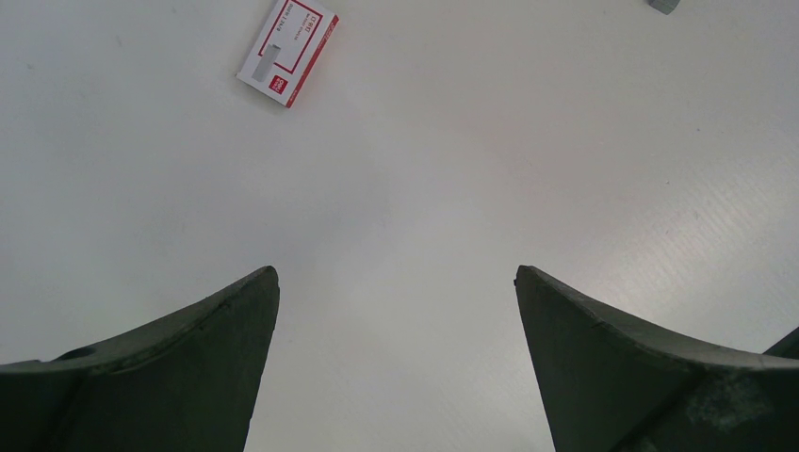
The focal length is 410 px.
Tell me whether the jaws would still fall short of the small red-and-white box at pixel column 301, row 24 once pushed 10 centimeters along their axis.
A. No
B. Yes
B
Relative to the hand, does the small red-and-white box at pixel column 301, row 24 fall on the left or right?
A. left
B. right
A
